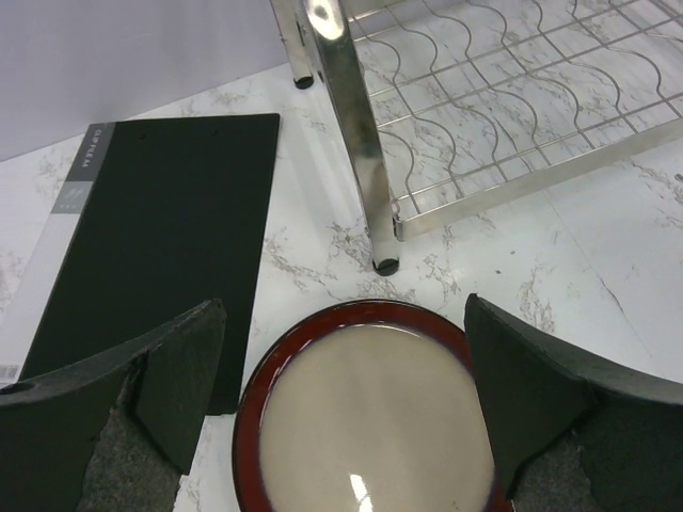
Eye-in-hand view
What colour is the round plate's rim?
Dark reddish brown
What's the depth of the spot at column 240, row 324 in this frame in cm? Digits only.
36.6
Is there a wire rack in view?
Yes, there is a metal wire rack at the top right.
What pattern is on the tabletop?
It has a white marble pattern with grey veins.
